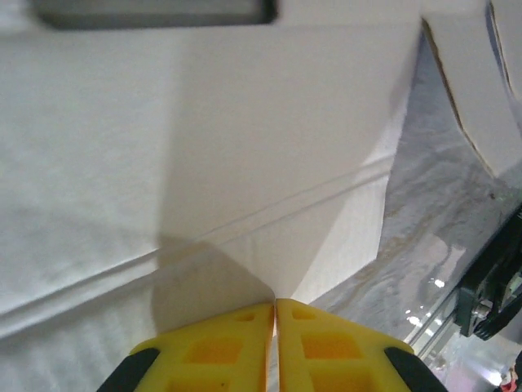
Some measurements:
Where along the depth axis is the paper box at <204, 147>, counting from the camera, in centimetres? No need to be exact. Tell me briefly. The range from the camera to the paper box at <204, 147> is 6 cm.
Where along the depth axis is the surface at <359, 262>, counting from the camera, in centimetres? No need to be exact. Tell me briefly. The range from the camera to the surface at <359, 262> is 12 cm.
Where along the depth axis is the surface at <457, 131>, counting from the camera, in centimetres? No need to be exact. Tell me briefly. The range from the camera to the surface at <457, 131> is 13 cm.
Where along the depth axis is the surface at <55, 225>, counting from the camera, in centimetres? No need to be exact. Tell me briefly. The range from the camera to the surface at <55, 225> is 5 cm.
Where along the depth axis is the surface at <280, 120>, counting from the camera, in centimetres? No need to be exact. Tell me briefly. The range from the camera to the surface at <280, 120> is 7 cm.
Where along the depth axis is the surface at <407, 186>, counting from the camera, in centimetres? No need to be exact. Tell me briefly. The range from the camera to the surface at <407, 186> is 12 cm.
